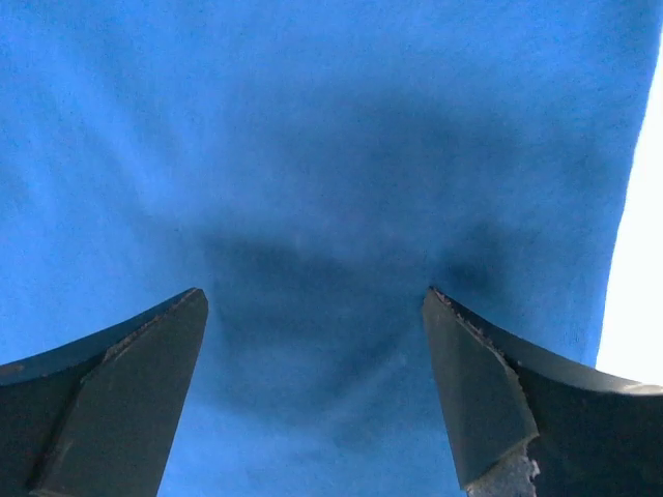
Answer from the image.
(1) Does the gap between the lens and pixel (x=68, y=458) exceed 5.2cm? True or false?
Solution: true
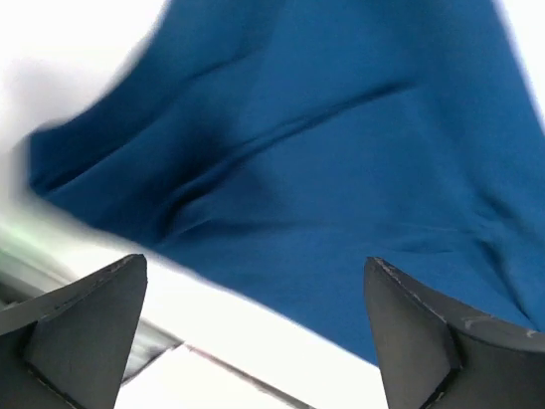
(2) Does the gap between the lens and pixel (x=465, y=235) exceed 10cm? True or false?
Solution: true
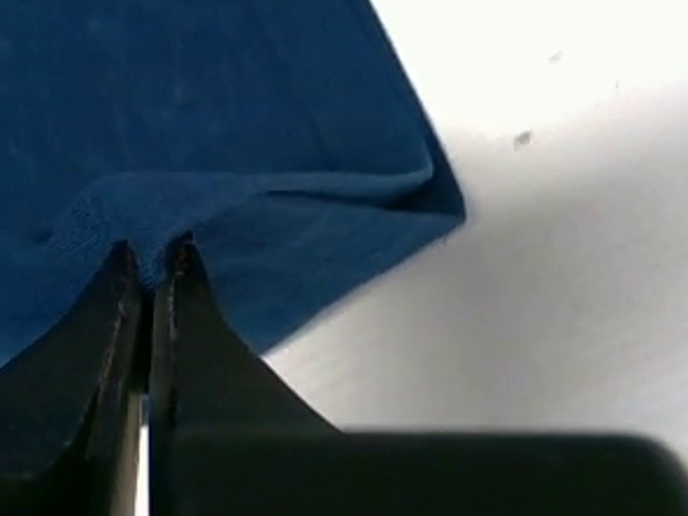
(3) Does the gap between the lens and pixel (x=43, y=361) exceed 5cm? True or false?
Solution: true
